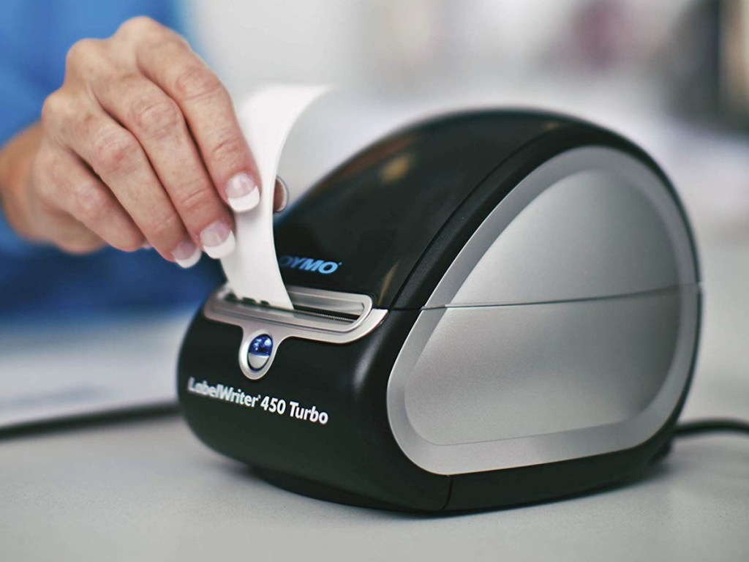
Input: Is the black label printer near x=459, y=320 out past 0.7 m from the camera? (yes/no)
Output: No.
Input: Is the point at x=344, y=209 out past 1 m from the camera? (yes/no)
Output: No.
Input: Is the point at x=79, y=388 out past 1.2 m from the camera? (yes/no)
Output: No.
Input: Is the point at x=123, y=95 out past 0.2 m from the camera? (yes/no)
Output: Yes.
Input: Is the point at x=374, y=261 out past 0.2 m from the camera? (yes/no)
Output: Yes.
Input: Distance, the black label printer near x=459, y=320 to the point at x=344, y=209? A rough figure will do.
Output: About 8 cm.
